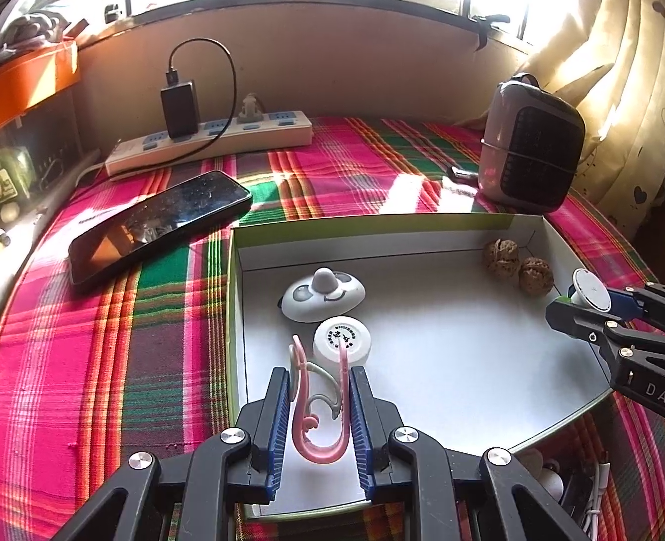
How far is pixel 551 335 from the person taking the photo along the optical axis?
168 millimetres

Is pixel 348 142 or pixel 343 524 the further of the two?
pixel 348 142

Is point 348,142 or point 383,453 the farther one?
point 348,142

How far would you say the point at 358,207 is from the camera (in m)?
0.25

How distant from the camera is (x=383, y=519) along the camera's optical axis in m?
0.10

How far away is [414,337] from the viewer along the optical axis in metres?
0.16

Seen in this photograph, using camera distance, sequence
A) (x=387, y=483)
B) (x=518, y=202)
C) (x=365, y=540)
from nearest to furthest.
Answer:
(x=387, y=483)
(x=365, y=540)
(x=518, y=202)

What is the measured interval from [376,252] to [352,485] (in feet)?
0.46

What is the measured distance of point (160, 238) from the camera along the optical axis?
196mm

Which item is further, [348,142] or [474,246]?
[348,142]

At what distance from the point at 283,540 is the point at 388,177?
299 millimetres

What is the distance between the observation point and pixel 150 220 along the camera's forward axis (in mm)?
210

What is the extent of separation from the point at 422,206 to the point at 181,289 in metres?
0.21

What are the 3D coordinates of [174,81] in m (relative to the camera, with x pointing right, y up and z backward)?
(-0.179, 0.227, -0.275)

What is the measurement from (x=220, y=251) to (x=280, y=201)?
7.3 centimetres

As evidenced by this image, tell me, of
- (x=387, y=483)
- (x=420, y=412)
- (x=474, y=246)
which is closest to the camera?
(x=387, y=483)

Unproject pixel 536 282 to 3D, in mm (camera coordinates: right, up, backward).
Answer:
(142, -5, -179)

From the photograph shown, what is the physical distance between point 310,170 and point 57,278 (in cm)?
25.3

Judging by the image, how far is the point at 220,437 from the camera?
0.07m

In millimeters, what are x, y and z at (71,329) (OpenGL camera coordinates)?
(-172, -34, -146)

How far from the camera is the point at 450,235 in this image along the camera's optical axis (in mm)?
203

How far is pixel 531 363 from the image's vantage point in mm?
152

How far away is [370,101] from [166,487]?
0.54 m
